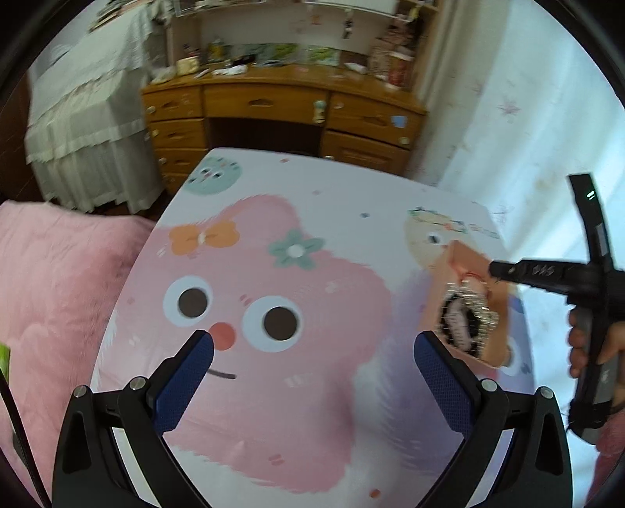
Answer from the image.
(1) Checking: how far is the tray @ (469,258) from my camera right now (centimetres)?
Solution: 32.6 centimeters
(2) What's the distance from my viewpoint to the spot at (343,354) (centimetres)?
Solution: 25.8 centimeters
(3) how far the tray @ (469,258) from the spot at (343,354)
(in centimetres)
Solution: 25.3 centimeters
